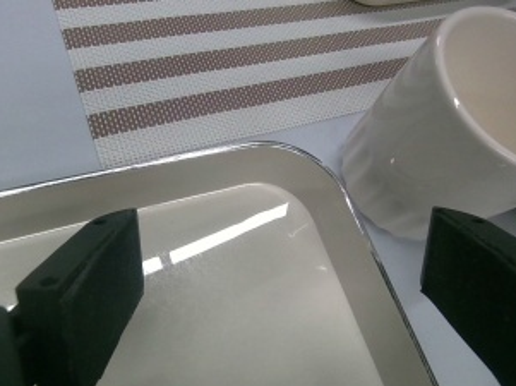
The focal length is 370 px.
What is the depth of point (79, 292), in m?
0.07
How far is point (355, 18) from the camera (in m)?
0.21
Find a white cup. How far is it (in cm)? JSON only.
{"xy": [480, 134], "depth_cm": 9.9}
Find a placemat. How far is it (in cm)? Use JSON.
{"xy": [204, 72], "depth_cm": 17.0}
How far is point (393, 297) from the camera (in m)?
0.12
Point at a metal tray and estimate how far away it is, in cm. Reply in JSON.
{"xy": [268, 330], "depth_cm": 13.1}
